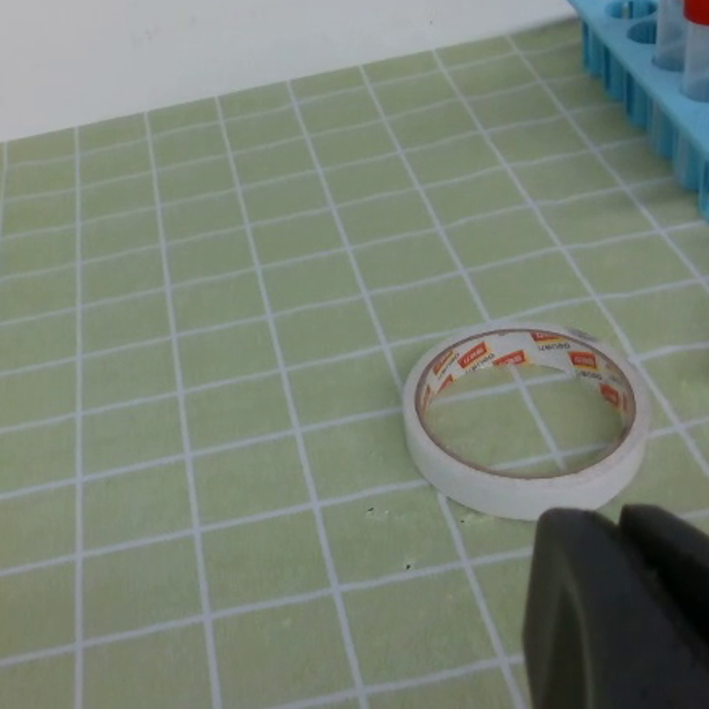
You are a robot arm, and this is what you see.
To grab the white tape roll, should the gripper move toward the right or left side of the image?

right

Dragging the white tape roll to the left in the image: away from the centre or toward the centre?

toward the centre

